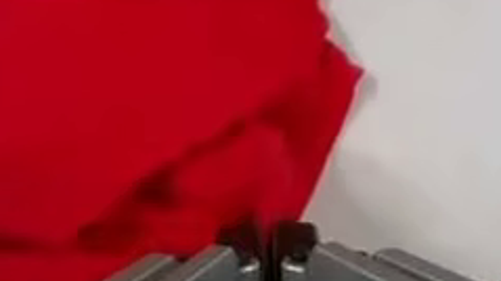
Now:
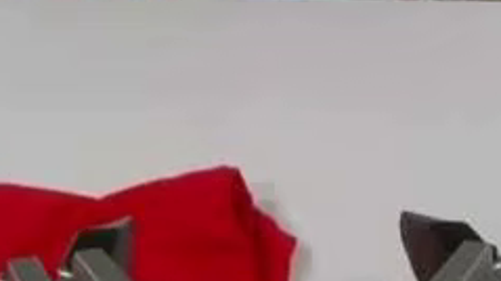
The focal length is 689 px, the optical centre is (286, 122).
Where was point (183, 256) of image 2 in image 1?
[203, 142]
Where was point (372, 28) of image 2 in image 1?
out of view
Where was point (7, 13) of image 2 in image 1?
out of view
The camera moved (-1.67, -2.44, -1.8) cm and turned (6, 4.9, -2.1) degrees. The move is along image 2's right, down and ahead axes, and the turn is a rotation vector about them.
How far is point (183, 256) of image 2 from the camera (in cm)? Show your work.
In image 1: (203, 142)
Lens distortion: small
Corrected for the turn = (203, 142) rotated by (-6, -4.9, 2.1) degrees = (139, 211)
Disparity in y = 211 - 256 = -45 px
Pixels from centre = 211 - 122 = 89 px
Depth = (focal length * move down - pixels from centre * move ahead) / disparity = (689 * (-2.44) - 89 * (-1.8)) / (-45) = (-1681.16 - (-160.2)) / (-45) = -1520.96 / (-45) = 33.8 cm
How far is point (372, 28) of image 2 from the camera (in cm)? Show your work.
In image 1: out of view, so can't triangulate
Depth: about 57.3 cm
